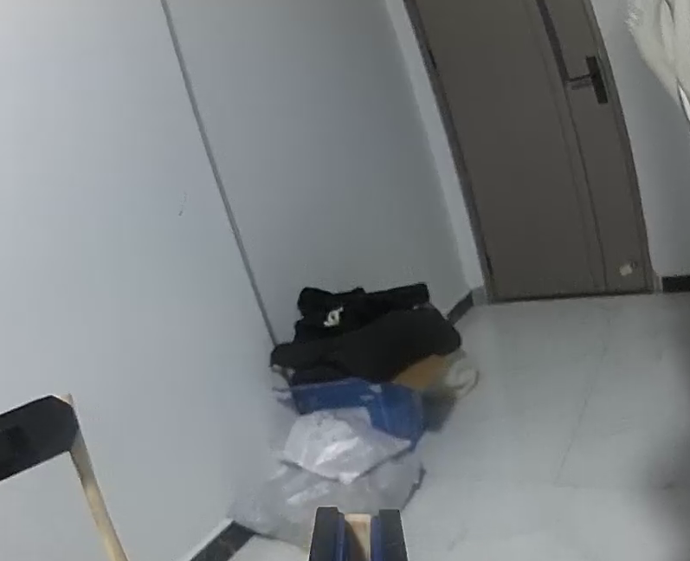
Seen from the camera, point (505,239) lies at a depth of 2.56 m.
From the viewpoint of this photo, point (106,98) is 1.16 m away.
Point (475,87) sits 2.38 m from the camera.
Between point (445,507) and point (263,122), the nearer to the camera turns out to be point (445,507).
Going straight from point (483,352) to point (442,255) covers 0.59 m.
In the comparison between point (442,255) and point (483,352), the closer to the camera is point (483,352).
